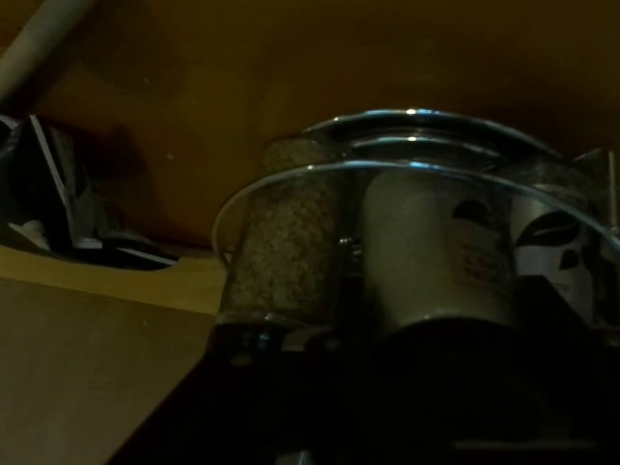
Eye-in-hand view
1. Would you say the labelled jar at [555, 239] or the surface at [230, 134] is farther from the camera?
The surface at [230, 134] is further away.
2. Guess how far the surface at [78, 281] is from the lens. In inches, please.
About 14.9 inches.
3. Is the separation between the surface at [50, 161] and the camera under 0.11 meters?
no
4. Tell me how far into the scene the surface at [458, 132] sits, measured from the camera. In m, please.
0.201 meters.
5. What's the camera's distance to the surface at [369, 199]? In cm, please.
19.3 centimeters, roughly.
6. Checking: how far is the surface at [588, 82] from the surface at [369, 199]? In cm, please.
They're about 8.2 centimeters apart.
